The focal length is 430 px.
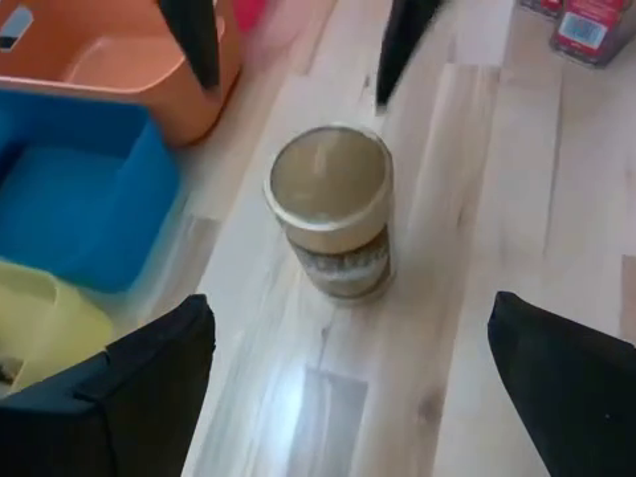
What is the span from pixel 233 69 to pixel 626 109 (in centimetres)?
30.5

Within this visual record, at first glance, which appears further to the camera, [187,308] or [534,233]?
[534,233]

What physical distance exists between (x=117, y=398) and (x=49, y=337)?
0.757ft

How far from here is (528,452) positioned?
0.229 m

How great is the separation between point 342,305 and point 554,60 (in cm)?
25.7

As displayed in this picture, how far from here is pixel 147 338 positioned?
0.258 ft

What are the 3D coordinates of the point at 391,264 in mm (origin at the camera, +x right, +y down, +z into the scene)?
(49, 17, 287)

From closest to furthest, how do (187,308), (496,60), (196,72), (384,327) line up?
1. (187,308)
2. (196,72)
3. (384,327)
4. (496,60)

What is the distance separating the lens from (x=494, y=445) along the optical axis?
233 millimetres

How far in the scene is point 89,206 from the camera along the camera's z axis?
0.349 m

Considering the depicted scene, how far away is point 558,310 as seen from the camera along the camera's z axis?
25.8 centimetres

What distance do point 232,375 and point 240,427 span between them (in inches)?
1.24

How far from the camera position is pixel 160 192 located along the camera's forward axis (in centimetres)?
32.1

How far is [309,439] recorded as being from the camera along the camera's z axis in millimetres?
249

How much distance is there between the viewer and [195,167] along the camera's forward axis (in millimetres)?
351

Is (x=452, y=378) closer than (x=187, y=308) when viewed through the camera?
No

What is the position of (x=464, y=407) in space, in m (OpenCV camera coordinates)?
(0.083, 0.096, 0.243)

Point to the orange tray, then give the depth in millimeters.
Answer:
[101, 60], 423 millimeters
